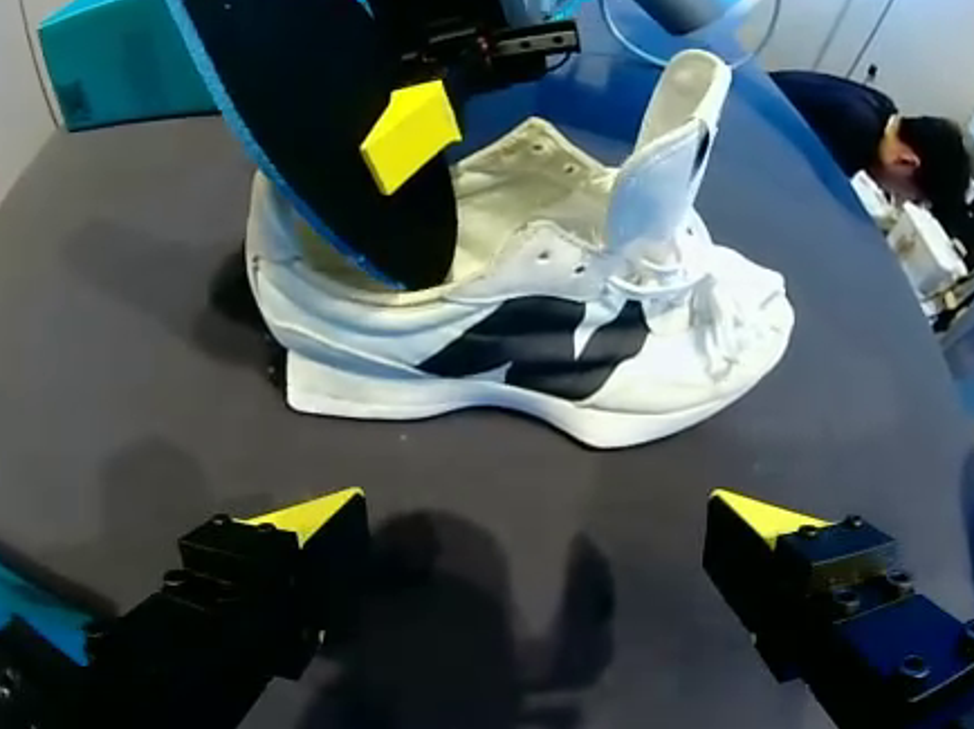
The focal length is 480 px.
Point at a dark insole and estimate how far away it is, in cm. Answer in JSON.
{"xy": [292, 59], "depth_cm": 10.4}
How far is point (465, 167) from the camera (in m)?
0.198
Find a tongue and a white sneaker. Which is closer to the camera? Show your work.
Tongue: pixel (658, 182), depth ≈ 13.8 cm
White sneaker: pixel (593, 312), depth ≈ 19.0 cm
Comparison: 13.8 < 19.0
Closer to the camera: tongue
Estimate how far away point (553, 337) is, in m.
0.191
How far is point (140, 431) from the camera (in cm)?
18.1
